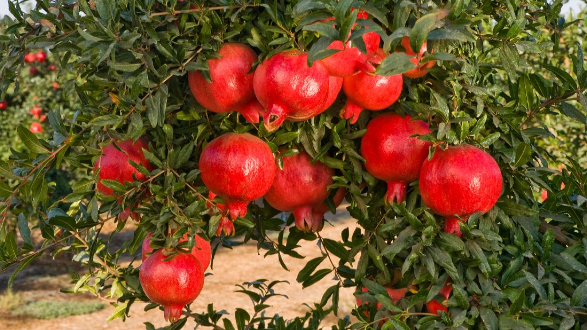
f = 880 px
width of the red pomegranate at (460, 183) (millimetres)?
93
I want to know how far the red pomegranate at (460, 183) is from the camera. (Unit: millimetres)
1012
